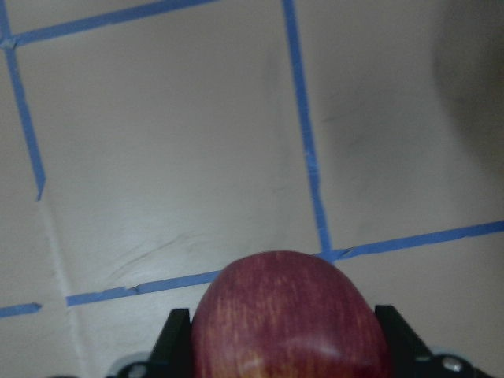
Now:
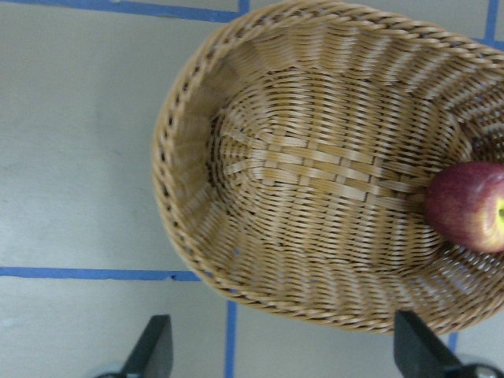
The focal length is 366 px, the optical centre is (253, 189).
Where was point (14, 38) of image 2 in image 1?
[335, 11]
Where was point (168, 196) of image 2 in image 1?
out of view
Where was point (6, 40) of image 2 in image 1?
[328, 16]
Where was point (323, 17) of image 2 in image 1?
out of view
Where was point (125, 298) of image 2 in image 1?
[481, 254]
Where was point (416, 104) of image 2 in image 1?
out of view
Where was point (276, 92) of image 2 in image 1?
out of view
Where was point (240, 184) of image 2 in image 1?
out of view
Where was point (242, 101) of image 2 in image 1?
out of view
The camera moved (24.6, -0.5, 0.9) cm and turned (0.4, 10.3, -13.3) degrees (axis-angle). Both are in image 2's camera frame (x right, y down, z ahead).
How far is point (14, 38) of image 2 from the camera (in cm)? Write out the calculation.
Same point in image 1: (335, 11)
Lens distortion: small
Corrected for the turn = (335, 11) rotated by (-0.4, -10.3, 13.3) degrees = (305, 35)
Disparity in x = 305 - 14 = 291 px
Pixels from centre = 305 - 253 = 52 px
Depth = (focal length * move right - pixels from centre * move ahead) / disparity = (366 * 24.6 - 52 * 0.9) / 291 = (9003.6 - 46.8) / 291 = 8956.8 / 291 = 30.8 cm
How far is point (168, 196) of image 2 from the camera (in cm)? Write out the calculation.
Same point in image 1: out of view, so can't triangulate
Estimated depth ~ 27.3 cm
